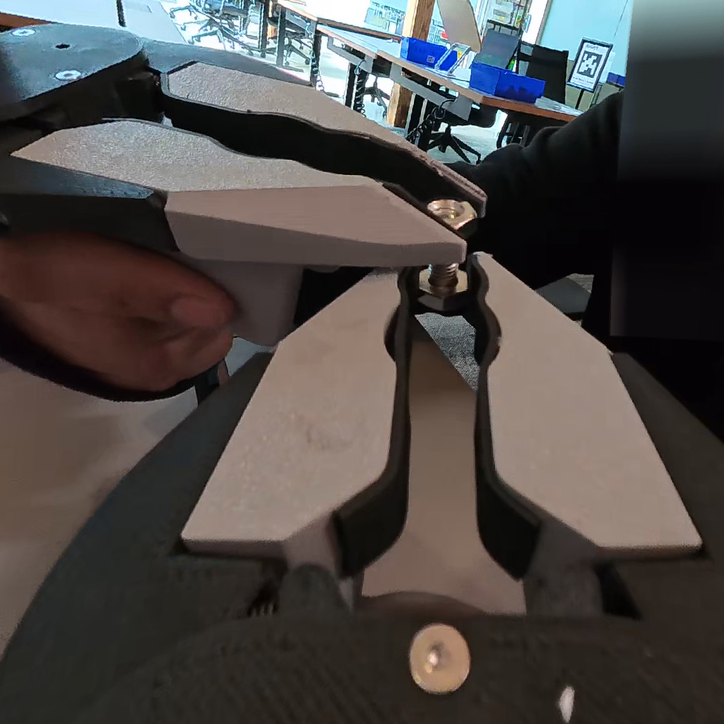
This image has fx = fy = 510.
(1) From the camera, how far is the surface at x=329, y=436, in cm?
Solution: 8.1 cm or so.
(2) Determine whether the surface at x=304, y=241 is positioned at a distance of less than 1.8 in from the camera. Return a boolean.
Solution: False
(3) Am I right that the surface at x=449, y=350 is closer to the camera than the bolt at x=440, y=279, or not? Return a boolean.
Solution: False
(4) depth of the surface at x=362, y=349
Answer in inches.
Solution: Looks like 3.8 in.
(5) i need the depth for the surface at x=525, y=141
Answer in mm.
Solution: 2514 mm or so.
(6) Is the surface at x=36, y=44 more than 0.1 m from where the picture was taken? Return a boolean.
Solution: True
